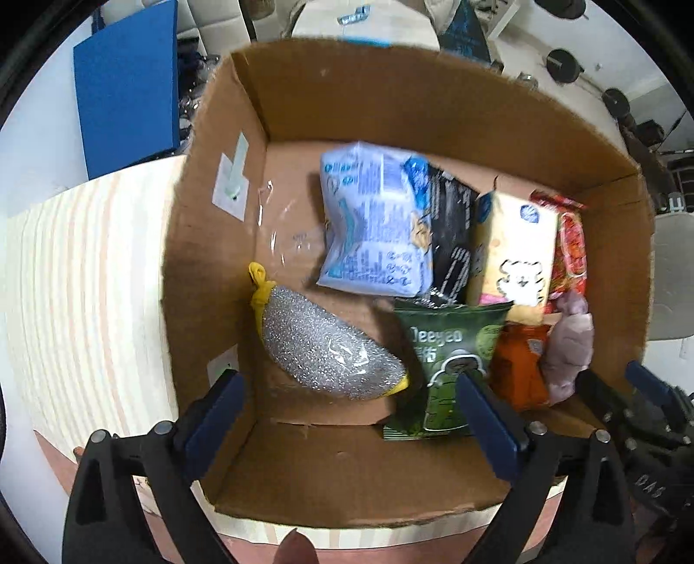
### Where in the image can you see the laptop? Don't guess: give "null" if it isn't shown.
null

